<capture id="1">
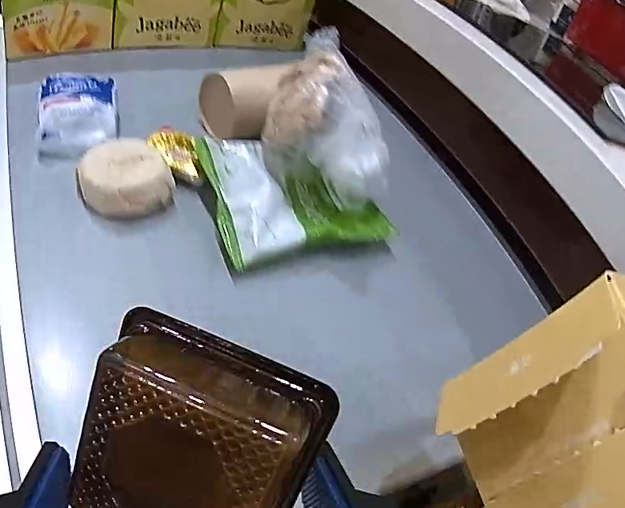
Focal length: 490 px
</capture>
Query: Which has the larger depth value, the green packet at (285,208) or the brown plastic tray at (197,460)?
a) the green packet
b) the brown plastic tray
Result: a)
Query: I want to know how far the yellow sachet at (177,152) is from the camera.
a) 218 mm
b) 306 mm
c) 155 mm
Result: b)
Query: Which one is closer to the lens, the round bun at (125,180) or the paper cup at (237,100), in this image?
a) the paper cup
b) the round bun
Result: b)
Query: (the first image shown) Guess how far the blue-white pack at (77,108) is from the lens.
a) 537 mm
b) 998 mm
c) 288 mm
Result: c)
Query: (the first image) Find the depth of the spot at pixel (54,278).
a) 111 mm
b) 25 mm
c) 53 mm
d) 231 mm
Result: d)
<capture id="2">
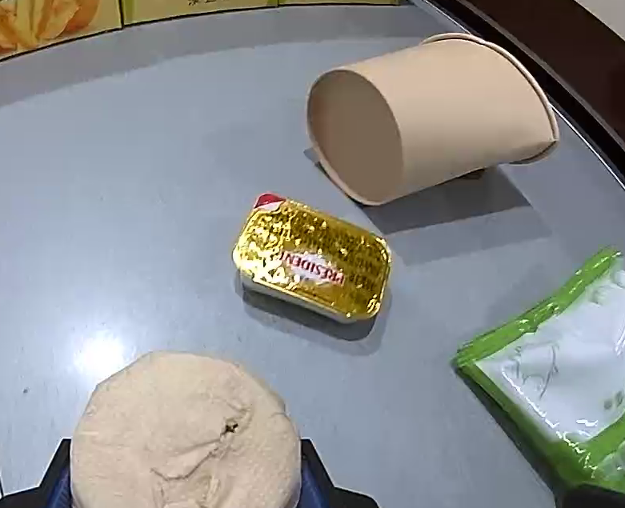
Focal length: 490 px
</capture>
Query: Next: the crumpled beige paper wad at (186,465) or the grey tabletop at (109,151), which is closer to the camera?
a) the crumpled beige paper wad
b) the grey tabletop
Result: a)
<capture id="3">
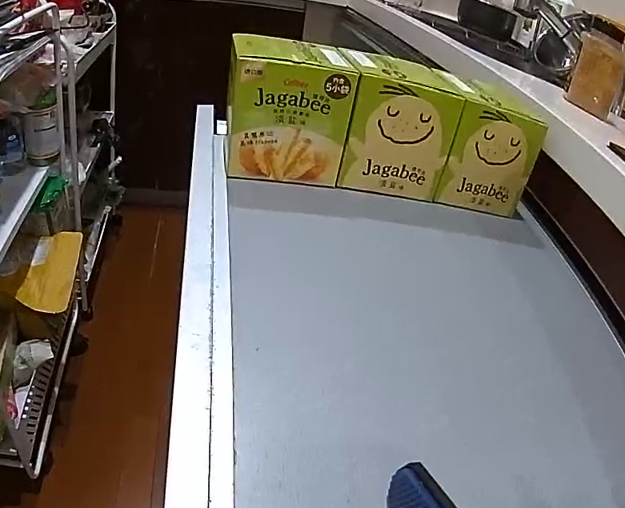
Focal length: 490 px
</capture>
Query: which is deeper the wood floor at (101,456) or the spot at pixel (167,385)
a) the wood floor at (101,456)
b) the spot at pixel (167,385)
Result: b)
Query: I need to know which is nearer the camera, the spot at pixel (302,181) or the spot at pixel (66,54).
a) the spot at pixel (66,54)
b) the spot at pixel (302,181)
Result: b)
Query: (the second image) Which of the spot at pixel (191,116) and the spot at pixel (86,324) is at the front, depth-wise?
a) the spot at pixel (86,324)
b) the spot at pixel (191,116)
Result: a)
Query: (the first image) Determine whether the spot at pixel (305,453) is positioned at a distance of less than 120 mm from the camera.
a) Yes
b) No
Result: a)
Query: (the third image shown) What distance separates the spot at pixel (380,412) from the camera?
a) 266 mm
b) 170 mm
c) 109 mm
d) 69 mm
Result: a)
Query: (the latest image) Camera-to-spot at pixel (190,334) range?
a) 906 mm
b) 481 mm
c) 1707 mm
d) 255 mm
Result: d)
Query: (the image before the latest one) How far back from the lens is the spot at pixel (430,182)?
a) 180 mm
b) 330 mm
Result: a)
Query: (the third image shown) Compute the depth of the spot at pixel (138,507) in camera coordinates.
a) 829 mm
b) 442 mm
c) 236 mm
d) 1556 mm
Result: a)
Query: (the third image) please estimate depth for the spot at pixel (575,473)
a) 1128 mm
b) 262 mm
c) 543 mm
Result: b)
